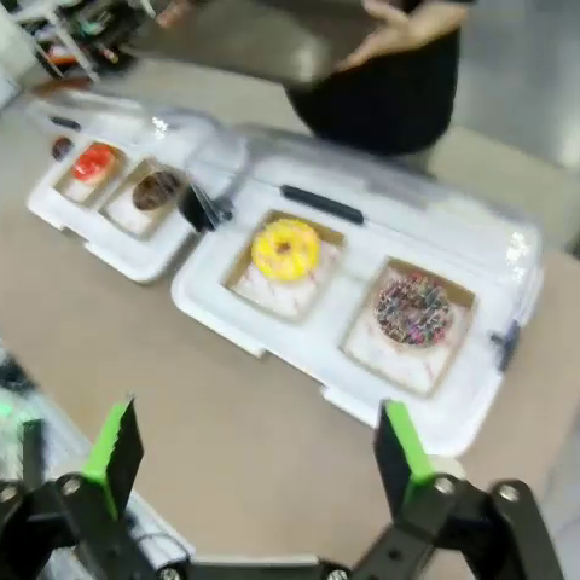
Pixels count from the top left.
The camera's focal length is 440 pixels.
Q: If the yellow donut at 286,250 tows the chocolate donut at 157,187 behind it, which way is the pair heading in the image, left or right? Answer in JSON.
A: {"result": "right"}
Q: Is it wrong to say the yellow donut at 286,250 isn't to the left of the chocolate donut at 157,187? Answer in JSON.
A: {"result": "no"}
